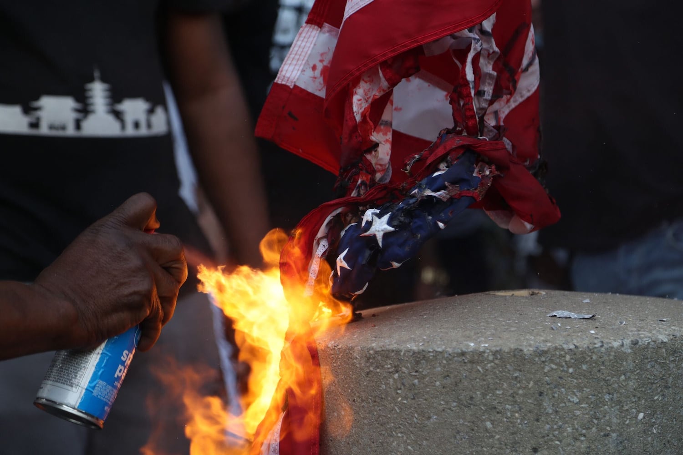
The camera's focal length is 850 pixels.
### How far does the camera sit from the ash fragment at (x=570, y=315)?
~827 mm

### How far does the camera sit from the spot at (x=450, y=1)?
~836 mm

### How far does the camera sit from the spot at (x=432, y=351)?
~768 mm

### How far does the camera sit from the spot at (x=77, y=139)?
~1087 mm

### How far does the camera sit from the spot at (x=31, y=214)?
~1071 mm

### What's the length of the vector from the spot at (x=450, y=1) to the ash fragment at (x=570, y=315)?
~331 mm

